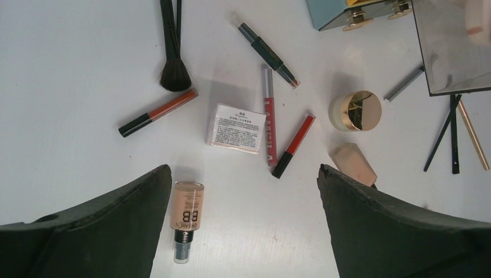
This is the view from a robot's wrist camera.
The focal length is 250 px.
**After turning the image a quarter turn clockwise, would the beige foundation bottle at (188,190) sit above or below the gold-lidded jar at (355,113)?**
above

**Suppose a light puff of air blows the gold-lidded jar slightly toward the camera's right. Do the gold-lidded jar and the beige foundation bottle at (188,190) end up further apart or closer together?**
further apart

